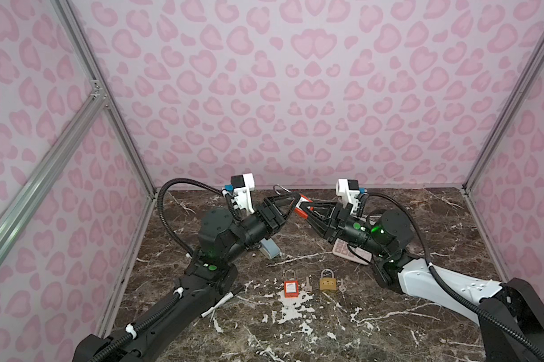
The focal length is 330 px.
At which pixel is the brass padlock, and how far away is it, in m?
(330, 284), 0.967 m
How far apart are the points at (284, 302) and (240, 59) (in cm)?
68.7
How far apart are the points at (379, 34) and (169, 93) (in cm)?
61.4
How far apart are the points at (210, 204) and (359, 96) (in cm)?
61.3
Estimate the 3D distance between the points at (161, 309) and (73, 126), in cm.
59.1
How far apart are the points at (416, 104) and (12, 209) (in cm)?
105.2
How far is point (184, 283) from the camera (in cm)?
57.0
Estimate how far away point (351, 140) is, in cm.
111.5
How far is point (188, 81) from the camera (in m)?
0.95
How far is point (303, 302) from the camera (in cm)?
94.8
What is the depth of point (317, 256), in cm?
104.3
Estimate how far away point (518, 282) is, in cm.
49.9
